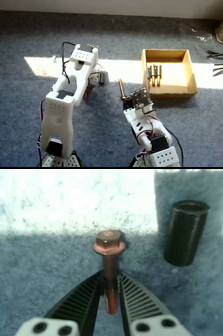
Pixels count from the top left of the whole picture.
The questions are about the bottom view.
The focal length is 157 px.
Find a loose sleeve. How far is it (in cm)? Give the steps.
Location: (185, 233)
Opposite edges: (175, 265), (193, 200)
Apparent size = √((193 − 175)² + (265 − 200)²) = 67 px
Physical size ≈ 3.8 cm
Depth = focal length × physical size ÷ apparent size = 157 × 3.8 ÷ 67 = 8.9 cm
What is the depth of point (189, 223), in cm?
7.9
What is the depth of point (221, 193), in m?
0.082
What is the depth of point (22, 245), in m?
0.117
